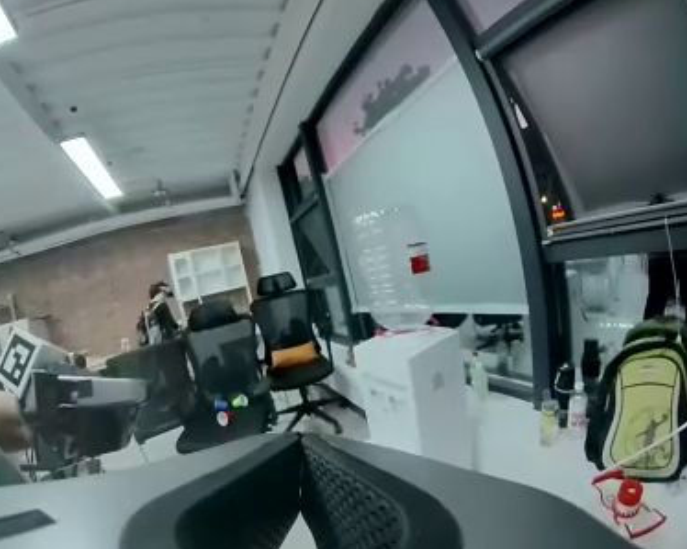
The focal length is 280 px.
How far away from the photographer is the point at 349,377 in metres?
2.090

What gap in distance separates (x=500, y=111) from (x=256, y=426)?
180.0cm

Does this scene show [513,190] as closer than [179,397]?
Yes

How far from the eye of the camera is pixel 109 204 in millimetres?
2773

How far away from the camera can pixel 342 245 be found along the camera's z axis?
2452mm

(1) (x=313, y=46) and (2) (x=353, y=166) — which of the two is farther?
(2) (x=353, y=166)

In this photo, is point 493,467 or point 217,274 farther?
point 217,274

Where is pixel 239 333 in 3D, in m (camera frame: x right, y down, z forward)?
(-0.662, 0.376, 1.675)

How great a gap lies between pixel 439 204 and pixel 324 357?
1.380 metres

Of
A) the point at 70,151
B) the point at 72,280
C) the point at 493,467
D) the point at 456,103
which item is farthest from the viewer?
the point at 72,280

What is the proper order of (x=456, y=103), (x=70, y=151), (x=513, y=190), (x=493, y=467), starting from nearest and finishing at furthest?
(x=493, y=467), (x=513, y=190), (x=456, y=103), (x=70, y=151)

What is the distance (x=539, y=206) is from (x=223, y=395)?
193.3 cm

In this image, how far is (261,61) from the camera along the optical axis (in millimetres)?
1844

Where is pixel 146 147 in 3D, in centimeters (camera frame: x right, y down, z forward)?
(-199.8, -135.9, 234.1)

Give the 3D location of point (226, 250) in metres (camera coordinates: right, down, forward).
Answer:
(-1.621, -0.350, 3.673)

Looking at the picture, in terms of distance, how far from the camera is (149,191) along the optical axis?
3.255 m

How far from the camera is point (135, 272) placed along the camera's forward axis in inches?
127.71

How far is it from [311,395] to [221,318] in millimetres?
1330

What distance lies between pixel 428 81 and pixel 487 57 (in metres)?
0.401

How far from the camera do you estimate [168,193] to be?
3.476 m

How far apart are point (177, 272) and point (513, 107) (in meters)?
3.790

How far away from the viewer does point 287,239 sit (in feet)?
10.652

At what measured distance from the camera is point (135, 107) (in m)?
1.740
